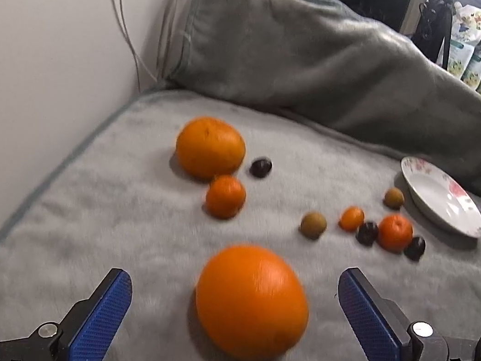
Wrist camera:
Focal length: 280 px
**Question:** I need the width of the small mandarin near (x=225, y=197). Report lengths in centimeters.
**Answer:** about 3.4 centimeters

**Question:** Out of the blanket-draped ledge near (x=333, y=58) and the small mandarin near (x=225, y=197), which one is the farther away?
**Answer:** the blanket-draped ledge

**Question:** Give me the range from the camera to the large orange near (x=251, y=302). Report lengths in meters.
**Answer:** about 0.136 meters

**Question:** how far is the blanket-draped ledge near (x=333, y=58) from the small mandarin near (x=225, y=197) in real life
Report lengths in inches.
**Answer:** about 11.8 inches

